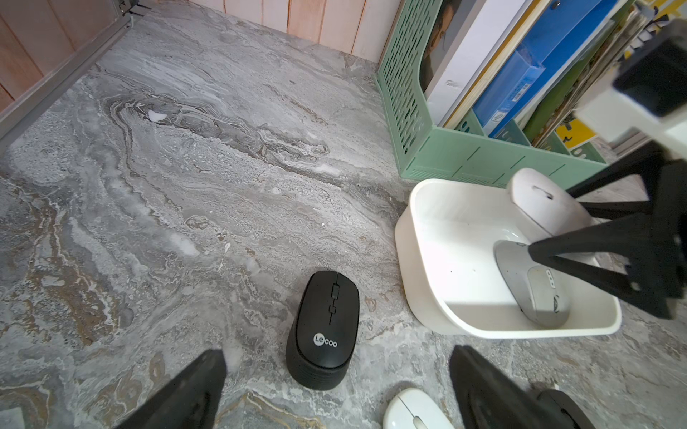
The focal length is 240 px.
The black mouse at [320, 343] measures fifty-five millimetres across.
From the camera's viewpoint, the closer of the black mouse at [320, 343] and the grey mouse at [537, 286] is the black mouse.
